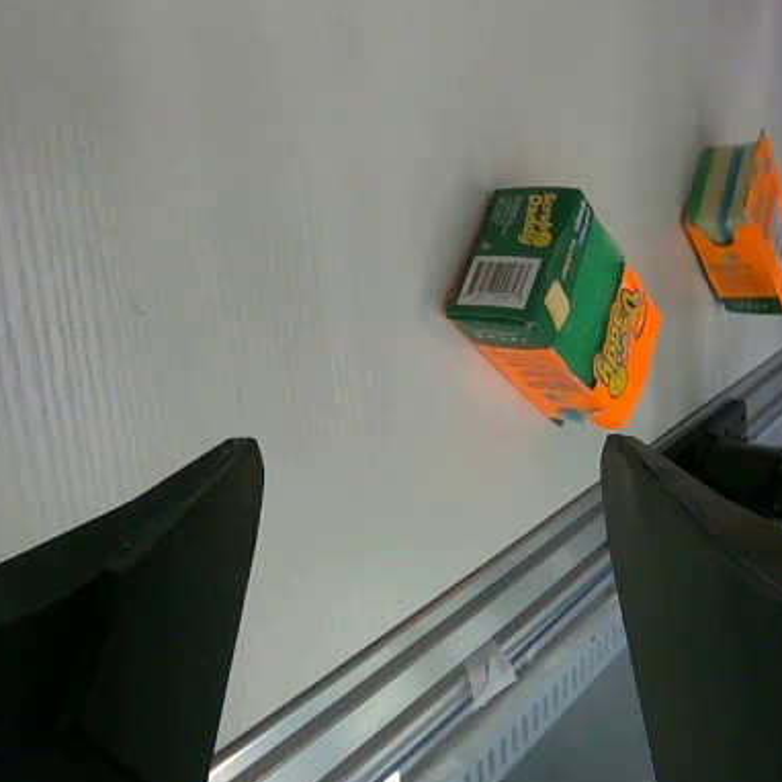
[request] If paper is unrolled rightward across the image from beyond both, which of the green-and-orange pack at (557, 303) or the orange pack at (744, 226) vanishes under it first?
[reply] the green-and-orange pack
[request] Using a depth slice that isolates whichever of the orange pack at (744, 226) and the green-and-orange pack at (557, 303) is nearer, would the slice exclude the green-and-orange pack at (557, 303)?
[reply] no
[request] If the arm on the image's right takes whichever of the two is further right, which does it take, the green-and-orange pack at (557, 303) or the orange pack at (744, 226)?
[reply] the orange pack
